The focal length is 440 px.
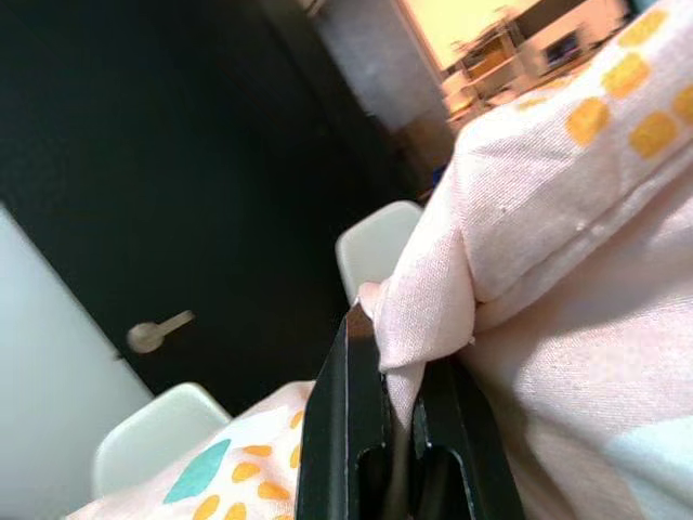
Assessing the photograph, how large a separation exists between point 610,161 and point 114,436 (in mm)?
988

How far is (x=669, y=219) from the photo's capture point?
0.062 metres

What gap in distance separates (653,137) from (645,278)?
21 mm

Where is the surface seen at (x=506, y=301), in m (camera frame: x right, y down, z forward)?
(0.027, 0.008, 0.074)

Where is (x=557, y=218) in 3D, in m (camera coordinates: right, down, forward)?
(0.031, -0.005, 0.064)

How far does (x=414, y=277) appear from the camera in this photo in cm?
6.9

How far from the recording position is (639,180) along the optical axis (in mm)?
62

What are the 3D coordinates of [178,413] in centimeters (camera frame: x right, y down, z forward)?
(-32.9, 30.6, 85.5)

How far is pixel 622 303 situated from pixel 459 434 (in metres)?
0.033

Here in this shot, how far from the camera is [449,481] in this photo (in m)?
0.068

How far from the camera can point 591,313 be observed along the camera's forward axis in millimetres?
71

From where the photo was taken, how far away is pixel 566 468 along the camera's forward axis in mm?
75

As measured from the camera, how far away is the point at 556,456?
0.247 ft

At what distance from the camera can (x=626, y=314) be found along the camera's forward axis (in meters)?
0.069

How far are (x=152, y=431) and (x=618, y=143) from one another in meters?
0.949

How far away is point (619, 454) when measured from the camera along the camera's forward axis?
0.067 meters

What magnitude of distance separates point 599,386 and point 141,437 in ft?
3.080

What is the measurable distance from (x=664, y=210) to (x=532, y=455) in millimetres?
46
